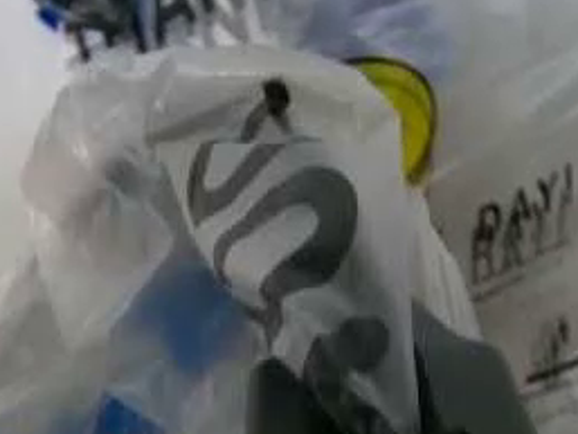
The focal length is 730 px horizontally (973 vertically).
How distant is the point at (561,228) from the bag at (244,212)? (in centimetres)
29.2 centimeters
Which is at less depth: the point at (576,320) or the bag at (244,212)?
the bag at (244,212)
Please report the distance between the lens and the point at (318,363). (in centimetres)
10.8 centimeters
